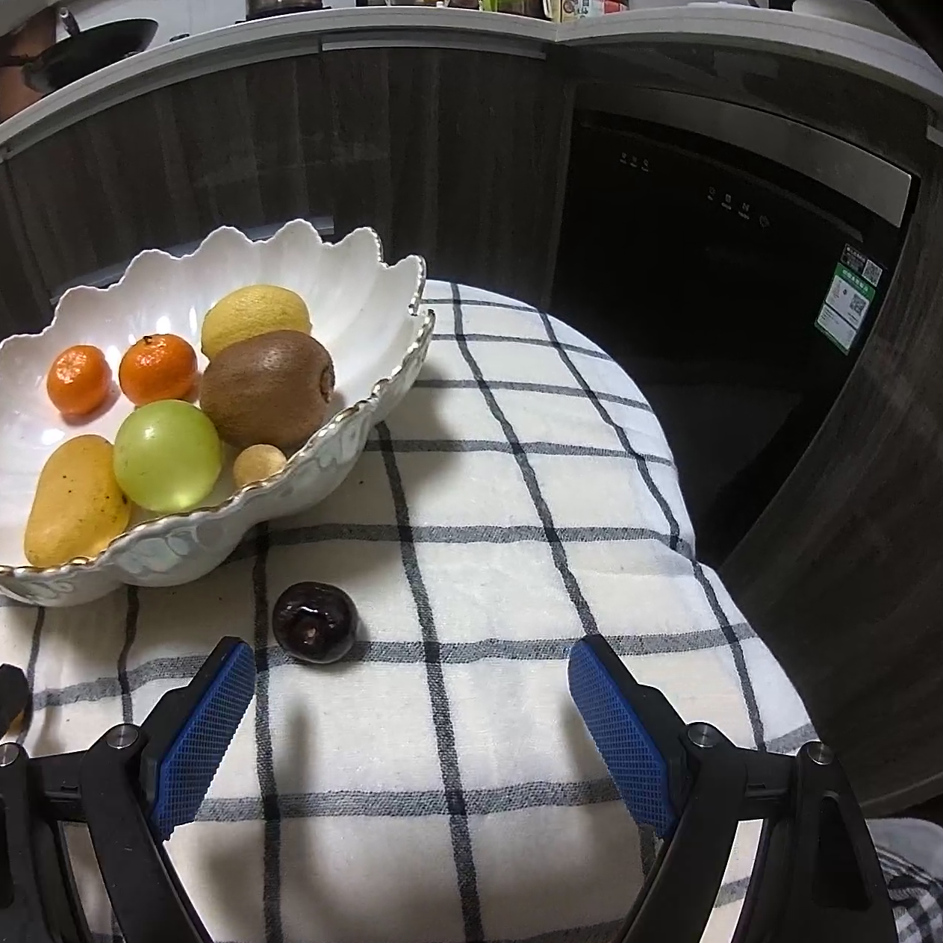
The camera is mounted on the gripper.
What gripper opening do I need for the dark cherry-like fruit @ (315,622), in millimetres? I'd estimate 28 mm.
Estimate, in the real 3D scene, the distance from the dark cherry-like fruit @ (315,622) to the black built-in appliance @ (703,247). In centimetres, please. I get 53.1 cm.
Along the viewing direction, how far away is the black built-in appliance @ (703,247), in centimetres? The black built-in appliance @ (703,247) sits about 36.7 cm away.
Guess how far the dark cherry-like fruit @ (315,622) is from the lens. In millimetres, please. Around 143 mm.
